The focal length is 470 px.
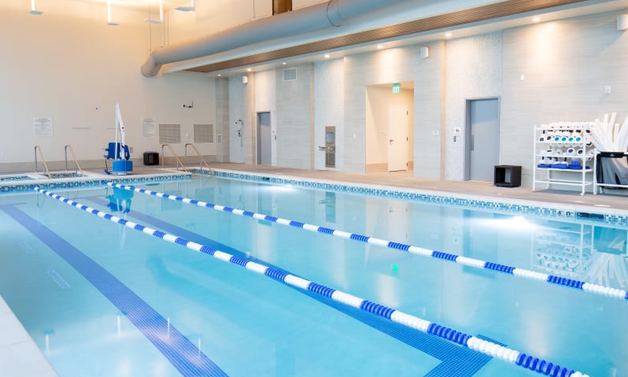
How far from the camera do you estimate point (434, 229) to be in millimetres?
6105

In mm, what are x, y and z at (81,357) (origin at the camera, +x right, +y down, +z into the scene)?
(-1341, 977, 2859)

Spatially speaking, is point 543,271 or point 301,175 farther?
point 301,175

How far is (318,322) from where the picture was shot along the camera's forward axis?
3343mm

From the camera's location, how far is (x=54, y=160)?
1414 cm

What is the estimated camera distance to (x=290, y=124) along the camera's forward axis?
14.3 meters

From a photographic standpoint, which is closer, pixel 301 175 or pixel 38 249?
pixel 38 249

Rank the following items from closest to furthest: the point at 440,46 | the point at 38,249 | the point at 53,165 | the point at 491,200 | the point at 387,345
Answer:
the point at 387,345
the point at 38,249
the point at 491,200
the point at 440,46
the point at 53,165

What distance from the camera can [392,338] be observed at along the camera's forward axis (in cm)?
305

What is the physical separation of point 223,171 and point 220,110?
4.41 meters

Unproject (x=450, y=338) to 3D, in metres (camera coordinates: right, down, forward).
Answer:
(0.80, 0.88, 2.78)

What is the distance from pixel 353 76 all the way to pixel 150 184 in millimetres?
5749

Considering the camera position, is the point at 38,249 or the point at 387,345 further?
the point at 38,249

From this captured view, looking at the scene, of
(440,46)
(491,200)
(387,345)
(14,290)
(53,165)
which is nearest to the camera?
(387,345)

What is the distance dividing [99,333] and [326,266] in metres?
2.07

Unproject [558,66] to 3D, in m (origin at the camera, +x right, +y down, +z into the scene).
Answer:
(4.49, -2.24, 8.42)

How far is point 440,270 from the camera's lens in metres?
4.42

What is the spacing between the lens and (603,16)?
778 cm

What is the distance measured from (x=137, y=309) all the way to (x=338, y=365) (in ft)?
5.55

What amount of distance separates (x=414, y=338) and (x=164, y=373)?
1498 millimetres

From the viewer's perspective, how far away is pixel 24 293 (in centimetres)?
400

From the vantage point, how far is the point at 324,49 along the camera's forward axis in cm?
1118

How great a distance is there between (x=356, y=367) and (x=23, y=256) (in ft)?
13.5
